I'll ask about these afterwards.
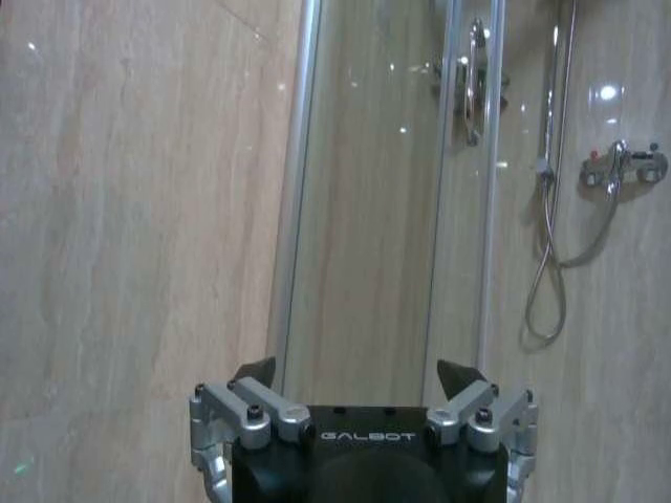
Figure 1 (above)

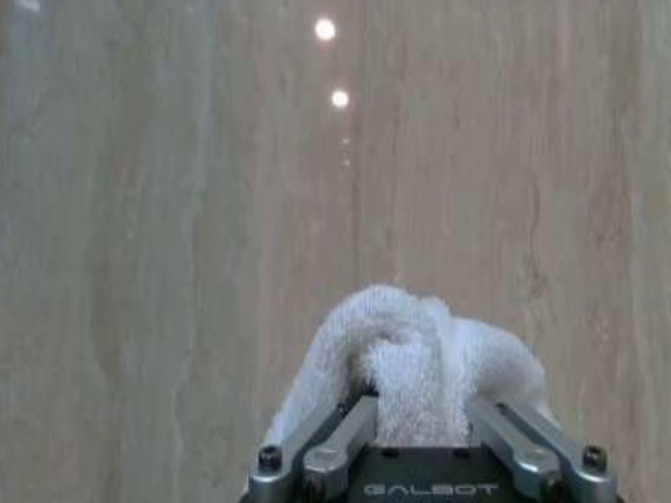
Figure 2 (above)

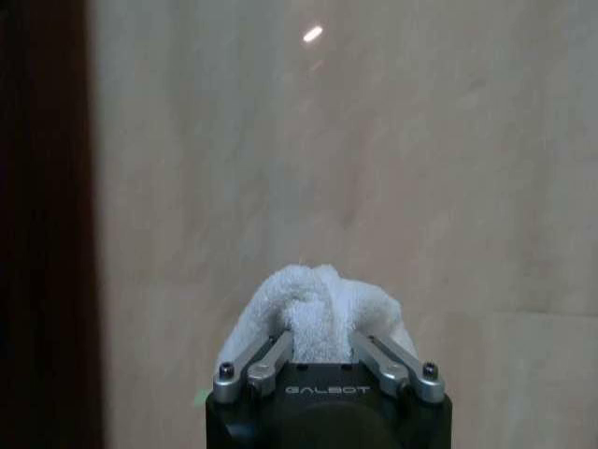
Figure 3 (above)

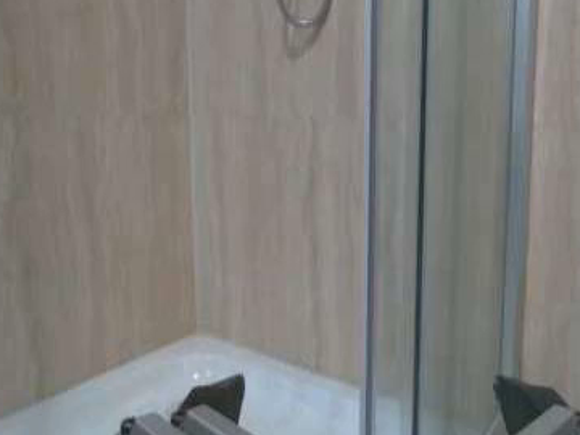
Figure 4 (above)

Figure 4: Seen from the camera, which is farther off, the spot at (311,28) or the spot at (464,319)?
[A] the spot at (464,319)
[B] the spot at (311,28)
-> [B] the spot at (311,28)
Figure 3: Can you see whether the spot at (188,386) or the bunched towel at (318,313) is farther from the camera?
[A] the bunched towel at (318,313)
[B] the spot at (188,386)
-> [B] the spot at (188,386)
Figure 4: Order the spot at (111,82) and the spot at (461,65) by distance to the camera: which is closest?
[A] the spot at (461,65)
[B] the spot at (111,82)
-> [A] the spot at (461,65)
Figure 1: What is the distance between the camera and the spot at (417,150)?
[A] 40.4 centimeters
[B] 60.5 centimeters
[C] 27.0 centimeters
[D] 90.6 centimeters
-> [B] 60.5 centimeters
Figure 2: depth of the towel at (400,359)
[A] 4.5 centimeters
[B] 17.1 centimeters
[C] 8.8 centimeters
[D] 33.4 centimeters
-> [B] 17.1 centimeters
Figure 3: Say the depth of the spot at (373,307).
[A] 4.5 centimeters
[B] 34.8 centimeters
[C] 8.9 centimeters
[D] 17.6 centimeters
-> [D] 17.6 centimeters
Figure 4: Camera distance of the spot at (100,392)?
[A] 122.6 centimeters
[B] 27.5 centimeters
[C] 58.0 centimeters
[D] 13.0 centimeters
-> [A] 122.6 centimeters
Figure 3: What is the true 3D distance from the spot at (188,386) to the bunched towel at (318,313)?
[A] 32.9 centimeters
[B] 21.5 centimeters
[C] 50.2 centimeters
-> [B] 21.5 centimeters
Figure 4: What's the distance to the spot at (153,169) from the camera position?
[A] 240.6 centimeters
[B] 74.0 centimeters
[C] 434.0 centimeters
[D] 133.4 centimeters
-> [D] 133.4 centimeters
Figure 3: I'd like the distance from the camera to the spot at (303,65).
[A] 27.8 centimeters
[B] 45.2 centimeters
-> [A] 27.8 centimeters
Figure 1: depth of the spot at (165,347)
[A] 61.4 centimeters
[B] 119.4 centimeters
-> [A] 61.4 centimeters
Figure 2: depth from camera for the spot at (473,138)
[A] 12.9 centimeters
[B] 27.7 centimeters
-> [B] 27.7 centimeters
